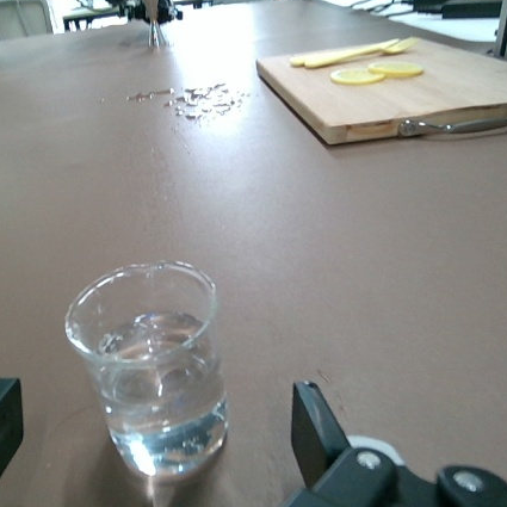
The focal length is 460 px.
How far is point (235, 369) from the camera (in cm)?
19.9
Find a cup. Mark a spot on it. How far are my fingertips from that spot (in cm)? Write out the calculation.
Where the fingertips would meet: at (160, 390), depth ≈ 16.4 cm
Cup: at (142, 322), depth ≈ 18.5 cm
Forward = object depth − fingertip depth = 18.5 − 16.4 = 2.1 cm
Right of the fingertips ≈ -0.9 cm
Down from the fingertips ≈ -2.0 cm
Straight-line distance = √(forward² + right² + down²) = √(2.1² + (-0.9)² + (-2.0)²) = 3.0 cm
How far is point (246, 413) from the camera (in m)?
0.18
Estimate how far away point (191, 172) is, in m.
0.39
